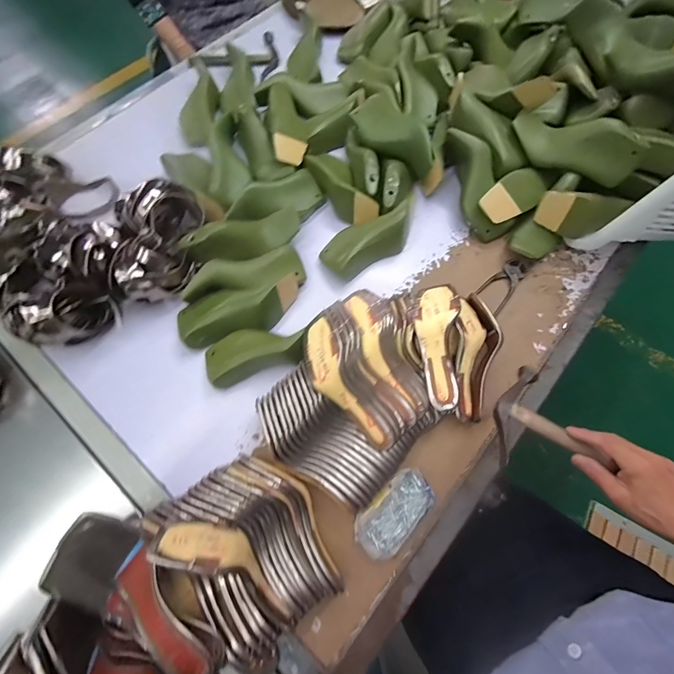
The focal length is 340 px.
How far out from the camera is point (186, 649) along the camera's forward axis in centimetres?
37.1

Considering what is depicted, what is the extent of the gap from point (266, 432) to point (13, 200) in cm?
63.3

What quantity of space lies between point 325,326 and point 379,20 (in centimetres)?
86.7

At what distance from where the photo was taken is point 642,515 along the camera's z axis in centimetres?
38.0

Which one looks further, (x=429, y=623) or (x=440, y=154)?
(x=440, y=154)

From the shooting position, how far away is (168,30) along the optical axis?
3.498 feet

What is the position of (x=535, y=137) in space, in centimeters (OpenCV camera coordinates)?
(38.0, -38.2, 65.3)

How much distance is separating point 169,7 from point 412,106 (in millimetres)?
907

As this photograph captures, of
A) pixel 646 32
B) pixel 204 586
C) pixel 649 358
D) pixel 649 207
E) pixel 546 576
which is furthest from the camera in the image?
pixel 649 358

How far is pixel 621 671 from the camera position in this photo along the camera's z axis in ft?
0.73

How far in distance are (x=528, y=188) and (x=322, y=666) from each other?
850mm

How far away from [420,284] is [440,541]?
0.44m

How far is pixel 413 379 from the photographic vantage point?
540 millimetres

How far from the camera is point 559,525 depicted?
1.836ft

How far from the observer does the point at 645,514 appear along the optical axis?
37.7 centimetres

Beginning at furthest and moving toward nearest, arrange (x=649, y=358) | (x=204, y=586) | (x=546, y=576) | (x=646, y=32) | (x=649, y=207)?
(x=649, y=358) → (x=646, y=32) → (x=649, y=207) → (x=546, y=576) → (x=204, y=586)

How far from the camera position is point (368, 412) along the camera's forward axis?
19.93 inches

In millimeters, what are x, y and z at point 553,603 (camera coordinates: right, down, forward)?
(329, 405, 519)

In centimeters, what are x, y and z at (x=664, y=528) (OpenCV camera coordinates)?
(35.2, 20.5, 36.6)

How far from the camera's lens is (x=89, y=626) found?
1.308 feet

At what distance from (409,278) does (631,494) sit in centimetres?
46.3

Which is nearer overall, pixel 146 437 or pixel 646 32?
pixel 146 437

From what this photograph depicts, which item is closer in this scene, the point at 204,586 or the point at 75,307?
the point at 204,586
